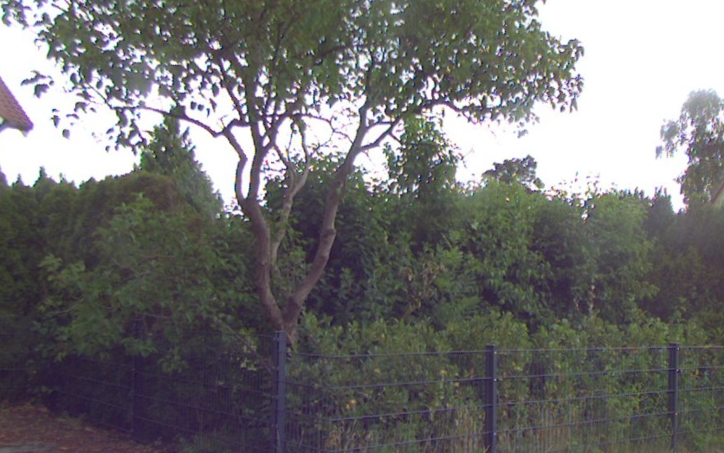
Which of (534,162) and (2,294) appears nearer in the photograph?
(2,294)

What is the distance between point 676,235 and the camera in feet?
36.1

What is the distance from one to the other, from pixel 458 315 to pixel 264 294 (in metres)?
1.85

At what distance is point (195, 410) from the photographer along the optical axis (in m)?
7.77

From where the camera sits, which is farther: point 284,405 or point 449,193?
point 449,193

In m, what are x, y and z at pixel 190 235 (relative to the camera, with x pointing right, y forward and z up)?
(-1.40, 7.20, -0.08)

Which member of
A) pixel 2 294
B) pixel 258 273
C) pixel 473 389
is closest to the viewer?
pixel 473 389

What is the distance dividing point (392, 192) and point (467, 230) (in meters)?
0.88

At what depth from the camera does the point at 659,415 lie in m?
8.05

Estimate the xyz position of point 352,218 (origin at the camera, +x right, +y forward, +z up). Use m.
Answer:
(-0.09, 8.50, 0.07)

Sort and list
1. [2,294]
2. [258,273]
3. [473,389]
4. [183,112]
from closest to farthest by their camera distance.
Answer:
[183,112]
[473,389]
[258,273]
[2,294]

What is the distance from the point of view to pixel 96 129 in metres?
5.61

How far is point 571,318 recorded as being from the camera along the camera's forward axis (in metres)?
8.41

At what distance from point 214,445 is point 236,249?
76.4 inches

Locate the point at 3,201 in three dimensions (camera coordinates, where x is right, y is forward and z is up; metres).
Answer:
(-4.31, 10.63, 0.27)

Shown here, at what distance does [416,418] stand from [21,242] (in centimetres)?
634

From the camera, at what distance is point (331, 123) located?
5.21 meters

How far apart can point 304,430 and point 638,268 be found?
5483 mm

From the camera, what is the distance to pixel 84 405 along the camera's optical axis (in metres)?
9.53

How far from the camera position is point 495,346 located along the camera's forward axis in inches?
291

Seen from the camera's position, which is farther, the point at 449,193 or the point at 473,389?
the point at 449,193

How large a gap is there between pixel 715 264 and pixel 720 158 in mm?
39739

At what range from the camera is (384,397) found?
6.39 m
